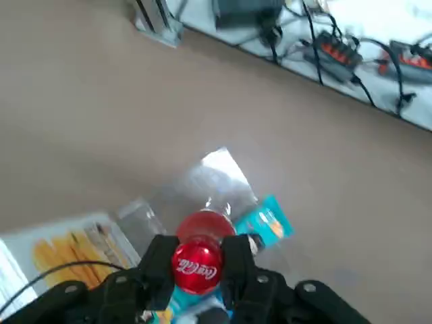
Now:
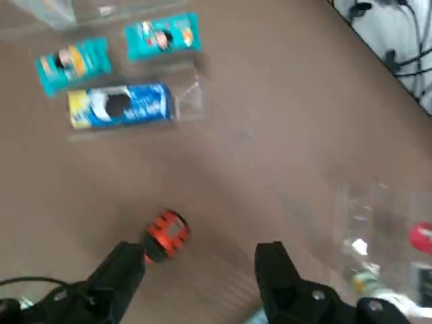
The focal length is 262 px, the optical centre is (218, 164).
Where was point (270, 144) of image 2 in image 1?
[378, 272]
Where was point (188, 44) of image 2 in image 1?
[282, 237]
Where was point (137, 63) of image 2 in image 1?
hidden
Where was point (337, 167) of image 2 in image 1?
out of view
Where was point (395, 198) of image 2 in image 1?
out of view
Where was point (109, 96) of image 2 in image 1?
[200, 317]
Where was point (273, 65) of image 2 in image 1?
[344, 189]
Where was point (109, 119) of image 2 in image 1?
out of view
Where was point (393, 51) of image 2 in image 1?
out of view
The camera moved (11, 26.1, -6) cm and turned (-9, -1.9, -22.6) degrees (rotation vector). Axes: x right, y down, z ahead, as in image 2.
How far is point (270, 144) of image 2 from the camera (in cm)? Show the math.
In image 1: (378, 272)
Lens distortion: small
With the camera's turn undone = (378, 272) rotated by (9, 1.9, 22.6) degrees = (335, 280)
Parallax in y = 280 - 144 = 136 px
Pixels from centre = 280 - 164 = 116 px
Depth = (focal length * move down - pixels from centre * move ahead) / parallax = (262 * 26.1 - 116 * (-6)) / 136 = (6838.2 - (-696)) / 136 = 7534.2 / 136 = 55.4 cm
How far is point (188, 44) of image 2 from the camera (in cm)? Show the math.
In image 1: (282, 237)
Lens distortion: small
With the camera's turn undone = (282, 237) rotated by (9, 1.9, 22.6) degrees = (264, 215)
Parallax in y = 215 - 44 = 171 px
Pixels from centre = 215 - 164 = 51 px
Depth = (focal length * move down - pixels from centre * move ahead) / parallax = (262 * 26.1 - 51 * (-6)) / 171 = (6838.2 - (-306)) / 171 = 7144.2 / 171 = 41.8 cm
